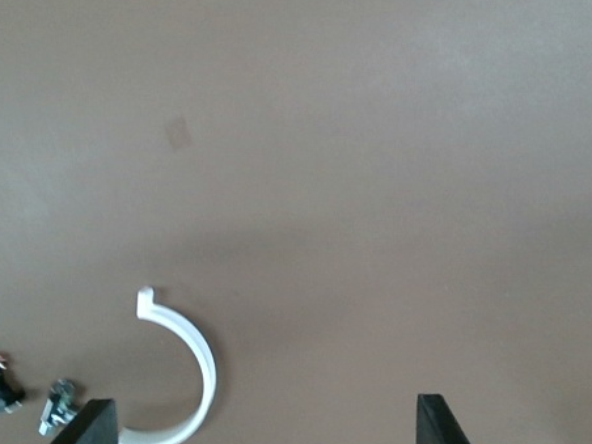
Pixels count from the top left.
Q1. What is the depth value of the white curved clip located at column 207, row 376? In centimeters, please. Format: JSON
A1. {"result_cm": 53.5}

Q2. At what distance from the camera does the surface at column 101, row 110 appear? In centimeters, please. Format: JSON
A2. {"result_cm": 51.7}

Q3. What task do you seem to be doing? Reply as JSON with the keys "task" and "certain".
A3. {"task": "possibly moving toward small objects on a flat surface to pick one up", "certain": false}

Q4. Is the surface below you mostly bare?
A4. Yes, mostly bare.

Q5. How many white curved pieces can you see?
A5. There is one white curved piece.

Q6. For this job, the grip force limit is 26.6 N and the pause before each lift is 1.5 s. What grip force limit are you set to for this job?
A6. The grip force limit is 26.6 N.

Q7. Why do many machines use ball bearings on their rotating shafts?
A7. Ball bearings reduce friction and support the load so the shaft can turn smoothly.

